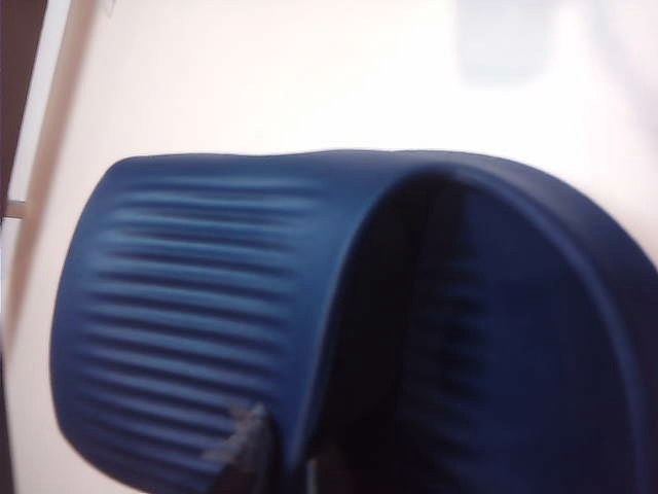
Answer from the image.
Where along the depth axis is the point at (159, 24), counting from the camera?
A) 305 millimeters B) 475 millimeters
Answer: A
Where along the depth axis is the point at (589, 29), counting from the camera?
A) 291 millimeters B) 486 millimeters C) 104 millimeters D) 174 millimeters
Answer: C
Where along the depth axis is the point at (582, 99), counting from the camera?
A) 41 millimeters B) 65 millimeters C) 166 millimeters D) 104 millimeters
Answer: D
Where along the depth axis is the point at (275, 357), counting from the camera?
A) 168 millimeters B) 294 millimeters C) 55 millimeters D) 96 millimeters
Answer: D
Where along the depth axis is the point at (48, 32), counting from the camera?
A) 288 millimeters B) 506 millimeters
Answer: B
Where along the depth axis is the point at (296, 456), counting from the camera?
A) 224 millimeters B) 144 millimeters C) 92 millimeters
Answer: C
